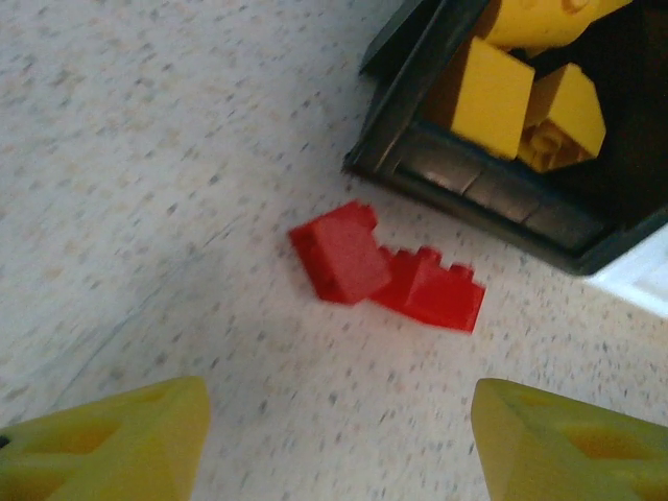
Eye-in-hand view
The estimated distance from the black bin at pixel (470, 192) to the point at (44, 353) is 0.155 metres.
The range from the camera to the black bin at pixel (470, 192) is 0.149 metres.
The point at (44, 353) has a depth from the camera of 0.130 metres.
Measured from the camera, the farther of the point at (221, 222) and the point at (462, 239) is the point at (462, 239).
